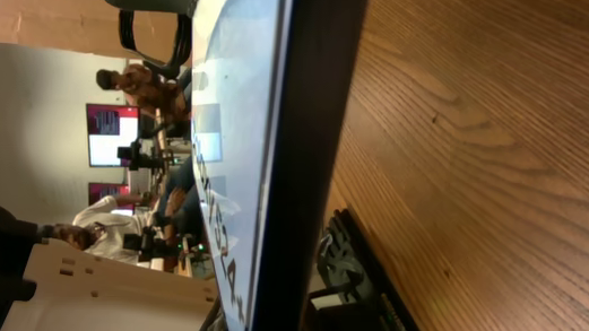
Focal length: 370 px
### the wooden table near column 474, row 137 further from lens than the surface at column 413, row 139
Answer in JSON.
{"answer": false}

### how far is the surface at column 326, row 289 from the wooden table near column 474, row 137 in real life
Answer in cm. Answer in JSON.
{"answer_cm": 23.9}

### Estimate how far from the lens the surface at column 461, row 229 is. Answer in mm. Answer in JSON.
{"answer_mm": 341}

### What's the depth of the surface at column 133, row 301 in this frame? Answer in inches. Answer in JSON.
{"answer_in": 9.9}

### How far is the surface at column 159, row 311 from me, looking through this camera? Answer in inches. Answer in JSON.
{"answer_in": 10.3}

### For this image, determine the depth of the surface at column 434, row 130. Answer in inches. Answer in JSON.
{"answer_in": 14.6}

